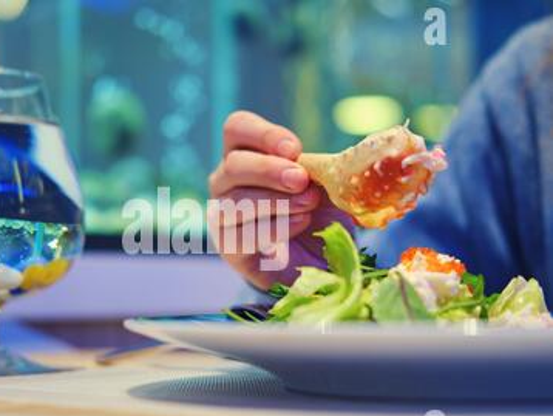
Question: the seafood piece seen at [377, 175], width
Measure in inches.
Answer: roughly 1.6 inches

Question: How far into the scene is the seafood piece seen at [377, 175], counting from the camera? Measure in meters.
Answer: 0.669 meters, roughly.

